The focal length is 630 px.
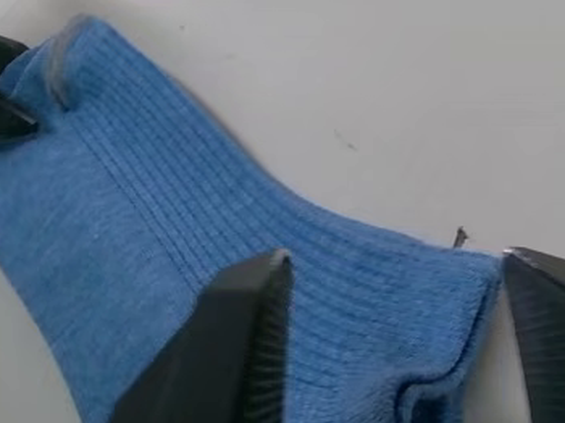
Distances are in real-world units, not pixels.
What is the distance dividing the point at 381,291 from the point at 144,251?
0.072 metres

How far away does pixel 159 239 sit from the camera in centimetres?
17.8

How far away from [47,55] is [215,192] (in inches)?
3.93

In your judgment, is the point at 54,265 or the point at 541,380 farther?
the point at 54,265

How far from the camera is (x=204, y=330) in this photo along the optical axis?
72mm

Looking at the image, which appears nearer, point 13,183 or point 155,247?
point 155,247

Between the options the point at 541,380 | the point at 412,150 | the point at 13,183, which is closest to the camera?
the point at 541,380

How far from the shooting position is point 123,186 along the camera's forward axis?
0.194 metres

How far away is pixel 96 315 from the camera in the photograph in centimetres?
17.5

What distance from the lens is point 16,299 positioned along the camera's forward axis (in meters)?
0.209

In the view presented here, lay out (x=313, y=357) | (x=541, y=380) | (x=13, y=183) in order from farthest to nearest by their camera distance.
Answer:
1. (x=13, y=183)
2. (x=313, y=357)
3. (x=541, y=380)

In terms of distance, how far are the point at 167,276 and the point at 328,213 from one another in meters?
0.046

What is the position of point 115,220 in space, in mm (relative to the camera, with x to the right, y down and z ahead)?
(-48, 2, 187)

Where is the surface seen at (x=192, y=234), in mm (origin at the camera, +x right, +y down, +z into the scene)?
(-24, 6, 175)

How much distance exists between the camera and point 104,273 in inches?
7.07

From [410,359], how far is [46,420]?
0.363 feet

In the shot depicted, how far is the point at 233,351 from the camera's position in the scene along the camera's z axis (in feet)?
0.225

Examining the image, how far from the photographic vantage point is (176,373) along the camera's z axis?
68 millimetres

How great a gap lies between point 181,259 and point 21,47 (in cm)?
13.1

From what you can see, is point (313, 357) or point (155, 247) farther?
point (155, 247)

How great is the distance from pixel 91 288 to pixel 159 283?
2.2 cm

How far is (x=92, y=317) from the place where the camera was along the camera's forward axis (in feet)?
0.575

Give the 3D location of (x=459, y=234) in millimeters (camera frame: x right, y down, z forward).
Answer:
(44, 6, 155)
